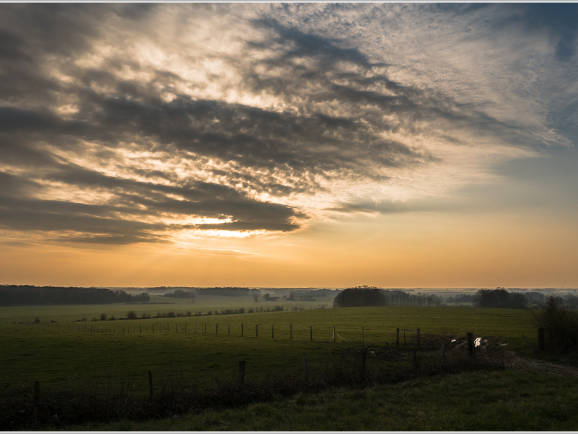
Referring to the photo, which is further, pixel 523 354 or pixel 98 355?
pixel 98 355

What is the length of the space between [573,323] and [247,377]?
21.7m

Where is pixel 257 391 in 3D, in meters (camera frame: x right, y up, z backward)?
(-1.07, -6.13, -14.68)

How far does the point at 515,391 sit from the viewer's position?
1478cm

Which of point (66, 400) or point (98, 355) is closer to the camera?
point (66, 400)

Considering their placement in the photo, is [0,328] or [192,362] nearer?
[192,362]

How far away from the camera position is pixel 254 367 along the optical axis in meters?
28.3

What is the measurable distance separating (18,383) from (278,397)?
18.7 metres

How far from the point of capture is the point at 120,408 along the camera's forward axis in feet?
42.1

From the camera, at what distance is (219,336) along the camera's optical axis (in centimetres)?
5616

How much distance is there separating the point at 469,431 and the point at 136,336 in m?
53.5

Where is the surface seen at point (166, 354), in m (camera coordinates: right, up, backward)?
(-10.56, -12.01, -36.78)

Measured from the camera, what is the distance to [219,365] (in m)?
29.9

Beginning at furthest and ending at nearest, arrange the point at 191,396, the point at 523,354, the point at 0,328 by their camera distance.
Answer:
the point at 0,328 > the point at 523,354 > the point at 191,396

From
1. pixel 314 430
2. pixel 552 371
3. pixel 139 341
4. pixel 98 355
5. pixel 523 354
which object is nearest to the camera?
pixel 314 430

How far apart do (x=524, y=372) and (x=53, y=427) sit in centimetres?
1897

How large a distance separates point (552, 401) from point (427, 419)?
485 centimetres

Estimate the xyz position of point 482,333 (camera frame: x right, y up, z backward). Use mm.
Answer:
(21522, -12965, -45378)

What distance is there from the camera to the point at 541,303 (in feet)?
98.5

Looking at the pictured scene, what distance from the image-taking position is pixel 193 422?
38.5 feet

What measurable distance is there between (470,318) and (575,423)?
203 feet

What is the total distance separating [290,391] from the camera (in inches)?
596

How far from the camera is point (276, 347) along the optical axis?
133ft
